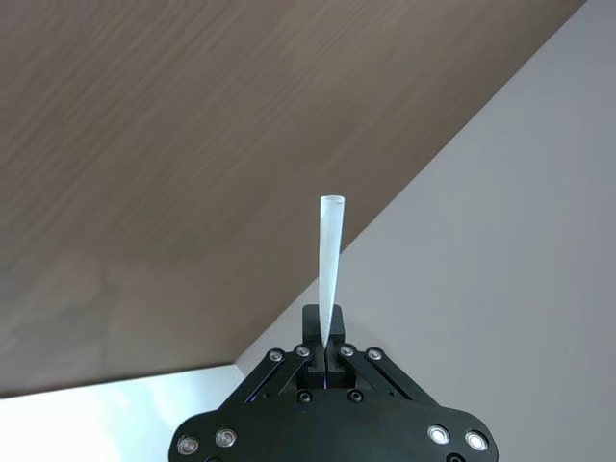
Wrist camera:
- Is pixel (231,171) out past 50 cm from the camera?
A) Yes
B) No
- B
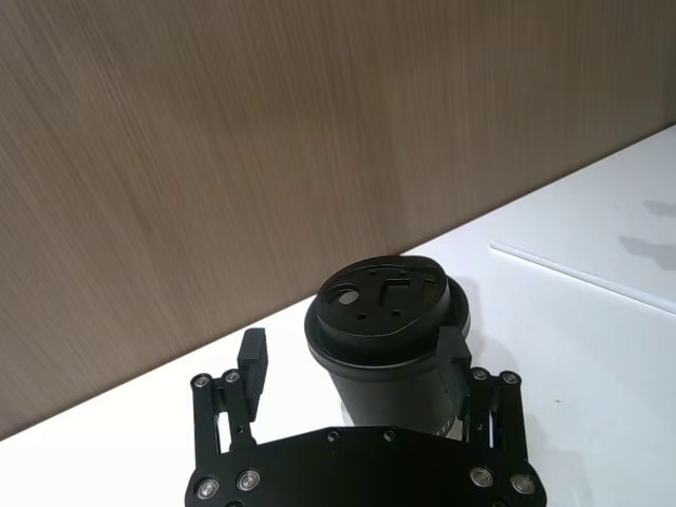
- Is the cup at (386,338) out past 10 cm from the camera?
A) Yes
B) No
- A
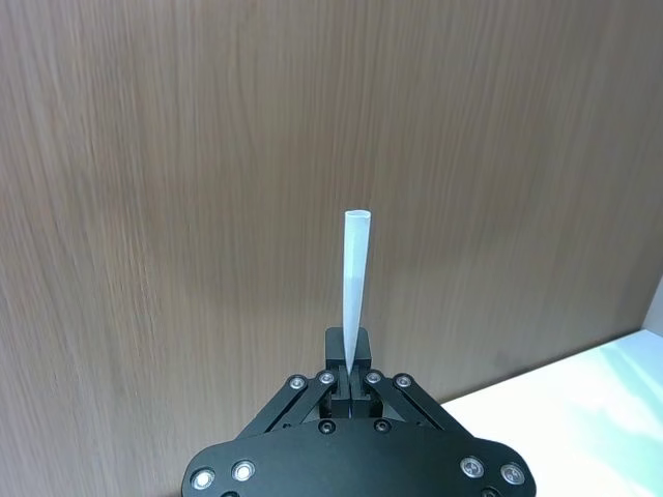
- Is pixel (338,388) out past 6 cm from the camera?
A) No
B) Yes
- B
